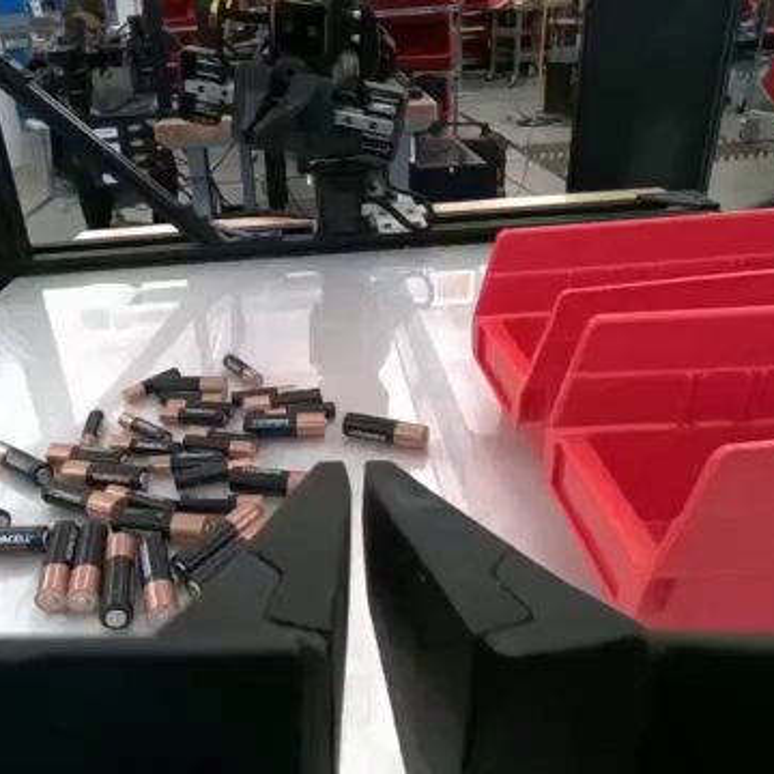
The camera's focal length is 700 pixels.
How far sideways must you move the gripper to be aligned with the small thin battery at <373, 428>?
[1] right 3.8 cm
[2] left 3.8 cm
[1]
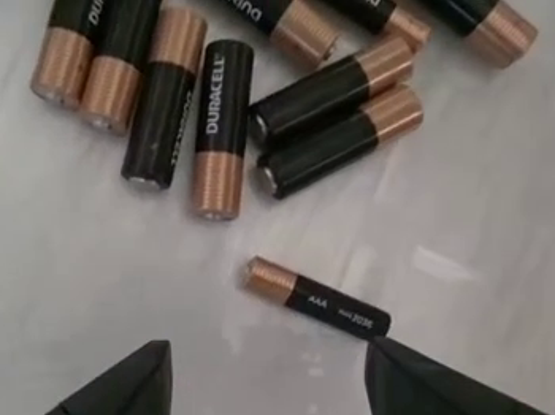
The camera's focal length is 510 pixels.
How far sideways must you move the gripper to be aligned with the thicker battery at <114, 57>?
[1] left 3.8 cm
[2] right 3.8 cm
[1]
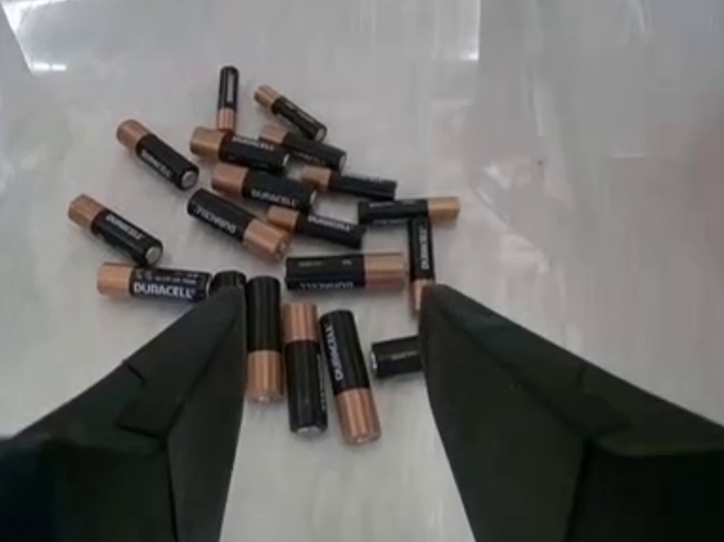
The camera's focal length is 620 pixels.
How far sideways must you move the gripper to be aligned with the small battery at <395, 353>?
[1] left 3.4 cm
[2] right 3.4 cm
[2]
